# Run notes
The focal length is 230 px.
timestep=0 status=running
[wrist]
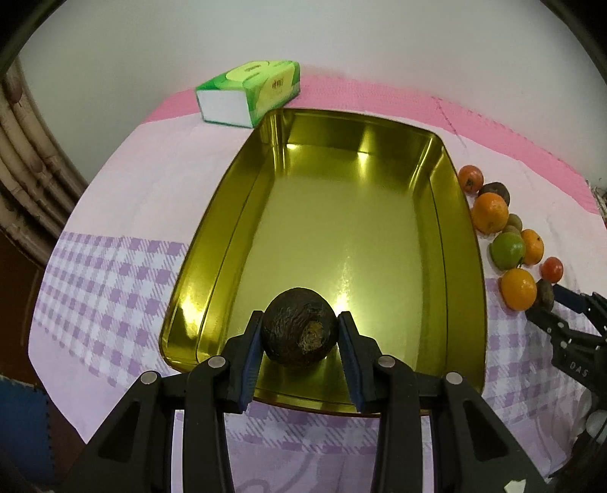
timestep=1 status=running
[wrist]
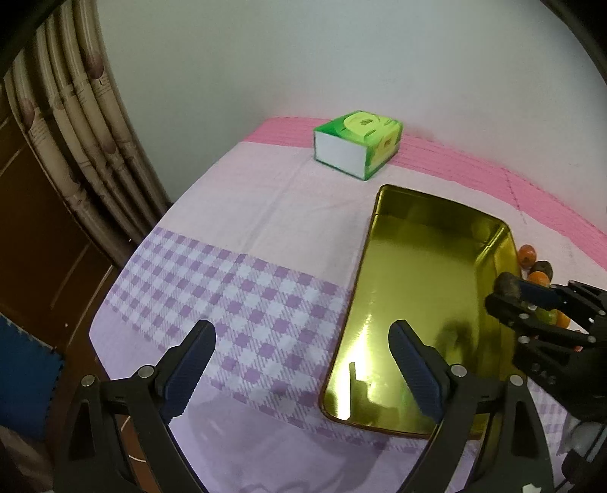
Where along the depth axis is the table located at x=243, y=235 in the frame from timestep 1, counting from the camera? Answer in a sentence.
The range from the camera to the table located at x=243, y=235 in the frame from timestep 1 is 10.9 in.
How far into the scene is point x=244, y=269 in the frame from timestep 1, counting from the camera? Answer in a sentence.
Point x=244, y=269 in the frame from timestep 1 appears at a camera distance of 9.8 in.
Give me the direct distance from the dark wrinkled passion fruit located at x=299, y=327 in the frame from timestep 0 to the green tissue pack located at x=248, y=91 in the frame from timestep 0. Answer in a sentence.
In the real scene, the dark wrinkled passion fruit located at x=299, y=327 in the frame from timestep 0 and the green tissue pack located at x=248, y=91 in the frame from timestep 0 are separated by 10.4 in, point to point.
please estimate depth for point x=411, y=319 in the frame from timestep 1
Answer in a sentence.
Point x=411, y=319 in the frame from timestep 1 lies at roughly 8.0 in from the camera.
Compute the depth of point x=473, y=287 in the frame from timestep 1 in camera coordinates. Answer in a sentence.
As far as I can tell, point x=473, y=287 in the frame from timestep 1 is 8.4 in from the camera.
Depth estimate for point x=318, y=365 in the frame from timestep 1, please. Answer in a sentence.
The distance from the camera to point x=318, y=365 in the frame from timestep 1 comes out to 7.4 in.
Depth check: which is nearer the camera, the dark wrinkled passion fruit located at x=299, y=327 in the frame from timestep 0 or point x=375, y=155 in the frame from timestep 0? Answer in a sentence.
In the depth comparison of the dark wrinkled passion fruit located at x=299, y=327 in the frame from timestep 0 and point x=375, y=155 in the frame from timestep 0, the closer one is the dark wrinkled passion fruit located at x=299, y=327 in the frame from timestep 0.
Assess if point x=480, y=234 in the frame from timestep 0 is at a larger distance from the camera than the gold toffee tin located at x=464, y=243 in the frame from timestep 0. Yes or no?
yes
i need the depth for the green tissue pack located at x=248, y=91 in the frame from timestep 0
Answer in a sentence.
The depth of the green tissue pack located at x=248, y=91 in the frame from timestep 0 is 8.7 in.
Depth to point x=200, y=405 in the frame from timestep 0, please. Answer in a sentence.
The camera sees point x=200, y=405 in the frame from timestep 0 at a depth of 2.2 in.
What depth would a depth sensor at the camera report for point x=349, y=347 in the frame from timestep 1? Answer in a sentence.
Point x=349, y=347 in the frame from timestep 1 lies at roughly 7.6 in from the camera.
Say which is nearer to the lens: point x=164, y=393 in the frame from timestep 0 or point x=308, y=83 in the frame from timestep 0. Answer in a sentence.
Comparing point x=164, y=393 in the frame from timestep 0 and point x=308, y=83 in the frame from timestep 0, the smaller distance from the camera belongs to point x=164, y=393 in the frame from timestep 0.
